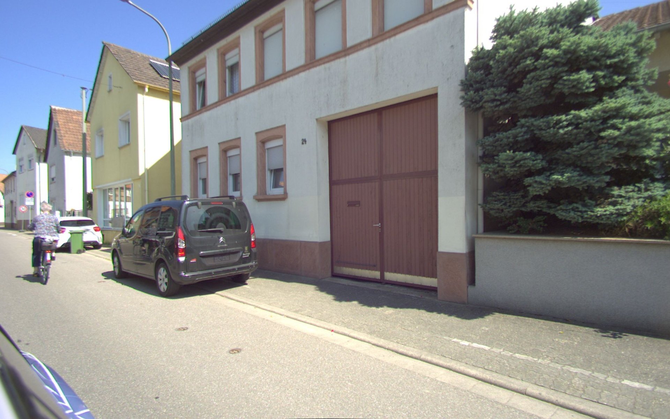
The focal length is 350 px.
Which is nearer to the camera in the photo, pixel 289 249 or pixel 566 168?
pixel 566 168

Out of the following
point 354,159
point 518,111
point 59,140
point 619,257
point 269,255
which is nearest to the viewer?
point 619,257

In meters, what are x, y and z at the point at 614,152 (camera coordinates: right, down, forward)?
(3.31, -0.63, 4.05)

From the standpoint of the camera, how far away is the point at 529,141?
4.71 metres

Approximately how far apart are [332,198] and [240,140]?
355 centimetres

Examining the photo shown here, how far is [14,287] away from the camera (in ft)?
23.9

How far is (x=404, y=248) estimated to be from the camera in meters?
6.46

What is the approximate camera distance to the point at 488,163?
17.9 ft

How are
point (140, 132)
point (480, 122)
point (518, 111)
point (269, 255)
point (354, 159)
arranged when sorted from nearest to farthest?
point (518, 111) < point (480, 122) < point (354, 159) < point (269, 255) < point (140, 132)

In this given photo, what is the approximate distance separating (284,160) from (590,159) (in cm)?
613

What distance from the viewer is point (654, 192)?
4.25m

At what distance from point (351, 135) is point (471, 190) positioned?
2824 millimetres

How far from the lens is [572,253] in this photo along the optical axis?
175 inches

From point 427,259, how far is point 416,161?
5.65ft

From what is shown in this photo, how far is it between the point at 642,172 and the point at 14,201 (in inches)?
2036

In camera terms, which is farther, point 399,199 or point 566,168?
point 399,199

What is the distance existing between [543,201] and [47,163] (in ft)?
118

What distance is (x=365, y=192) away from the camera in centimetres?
708

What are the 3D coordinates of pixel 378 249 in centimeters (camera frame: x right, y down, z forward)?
(97, 79, 688)

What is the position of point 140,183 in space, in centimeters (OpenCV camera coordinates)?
(-776, -101, 1427)

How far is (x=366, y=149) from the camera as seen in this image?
7073mm

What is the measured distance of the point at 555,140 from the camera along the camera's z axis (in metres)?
4.69

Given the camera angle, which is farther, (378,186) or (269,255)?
(269,255)
